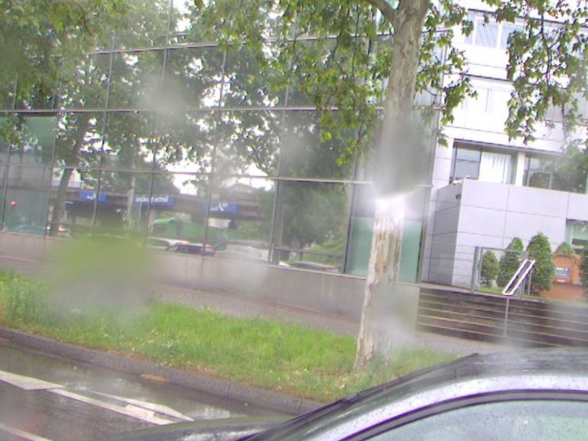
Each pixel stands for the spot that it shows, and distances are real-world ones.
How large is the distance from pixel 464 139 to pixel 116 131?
66.3 ft

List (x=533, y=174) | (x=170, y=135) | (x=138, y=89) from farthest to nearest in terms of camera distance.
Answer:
1. (x=533, y=174)
2. (x=138, y=89)
3. (x=170, y=135)

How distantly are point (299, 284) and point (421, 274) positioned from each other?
12.4 ft

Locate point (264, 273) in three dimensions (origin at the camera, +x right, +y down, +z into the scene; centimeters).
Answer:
(-86, 151, 2205)

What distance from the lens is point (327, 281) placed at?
817 inches

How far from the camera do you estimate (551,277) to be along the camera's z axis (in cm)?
2831

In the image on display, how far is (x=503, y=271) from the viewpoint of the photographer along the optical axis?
3209 centimetres

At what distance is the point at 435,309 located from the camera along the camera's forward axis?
19.4 meters

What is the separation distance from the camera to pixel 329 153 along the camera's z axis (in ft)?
105

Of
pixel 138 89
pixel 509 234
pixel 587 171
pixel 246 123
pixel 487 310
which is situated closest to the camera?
pixel 587 171

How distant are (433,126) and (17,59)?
34.1 feet

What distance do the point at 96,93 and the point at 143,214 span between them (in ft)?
41.1

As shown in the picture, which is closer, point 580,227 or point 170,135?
point 170,135

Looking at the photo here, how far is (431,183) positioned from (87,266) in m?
13.0

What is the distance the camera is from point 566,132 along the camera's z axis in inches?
478

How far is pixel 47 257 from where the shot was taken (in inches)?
1086

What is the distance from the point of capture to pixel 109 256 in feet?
84.8

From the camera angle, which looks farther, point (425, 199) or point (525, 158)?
point (525, 158)

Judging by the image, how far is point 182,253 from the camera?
24006 millimetres

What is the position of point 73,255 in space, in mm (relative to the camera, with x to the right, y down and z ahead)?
(-7703, 1204, 26831)

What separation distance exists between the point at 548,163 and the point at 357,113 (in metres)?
36.1

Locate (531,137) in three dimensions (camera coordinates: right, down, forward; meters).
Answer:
(3.86, -1.29, 12.10)
